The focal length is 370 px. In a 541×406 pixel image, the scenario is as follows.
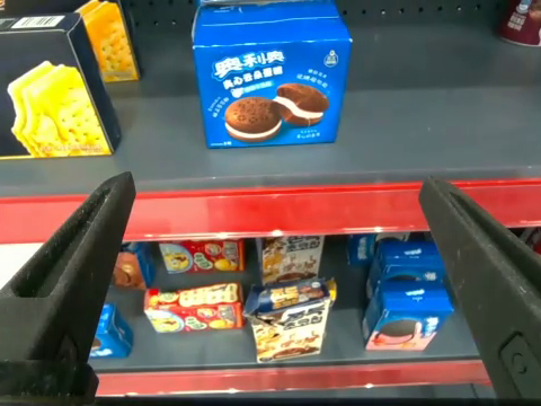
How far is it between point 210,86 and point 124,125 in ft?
0.381

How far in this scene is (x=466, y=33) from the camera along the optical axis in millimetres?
472

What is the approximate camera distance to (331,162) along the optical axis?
30.1 centimetres

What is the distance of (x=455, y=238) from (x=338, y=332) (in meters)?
0.565

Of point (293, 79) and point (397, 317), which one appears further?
point (397, 317)

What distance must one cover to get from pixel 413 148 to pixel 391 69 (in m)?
0.137

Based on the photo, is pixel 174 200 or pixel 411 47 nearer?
pixel 174 200

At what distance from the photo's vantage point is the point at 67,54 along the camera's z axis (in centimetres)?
24.7

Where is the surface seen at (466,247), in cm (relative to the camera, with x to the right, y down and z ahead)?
(5.2, 1.2, 10.1)

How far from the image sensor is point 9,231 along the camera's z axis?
29.0 cm

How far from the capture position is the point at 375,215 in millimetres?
300

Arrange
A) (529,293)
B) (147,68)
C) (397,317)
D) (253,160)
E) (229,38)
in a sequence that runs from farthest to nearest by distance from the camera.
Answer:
1. (397,317)
2. (147,68)
3. (253,160)
4. (229,38)
5. (529,293)

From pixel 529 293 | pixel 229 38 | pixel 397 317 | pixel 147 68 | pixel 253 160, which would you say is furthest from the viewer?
pixel 397 317

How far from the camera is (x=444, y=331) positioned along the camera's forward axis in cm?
63.0

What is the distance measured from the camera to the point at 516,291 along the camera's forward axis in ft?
0.268

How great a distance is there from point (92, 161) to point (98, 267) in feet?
0.788

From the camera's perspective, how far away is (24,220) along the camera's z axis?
0.286 meters

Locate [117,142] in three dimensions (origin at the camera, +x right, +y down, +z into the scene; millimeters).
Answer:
(-134, -53, 317)

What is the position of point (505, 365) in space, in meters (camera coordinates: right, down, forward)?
(0.053, 0.037, 0.085)

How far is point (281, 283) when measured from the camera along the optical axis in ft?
1.708

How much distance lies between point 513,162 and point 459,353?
0.425 m

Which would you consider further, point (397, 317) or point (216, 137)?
point (397, 317)

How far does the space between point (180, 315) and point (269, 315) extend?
17.4cm
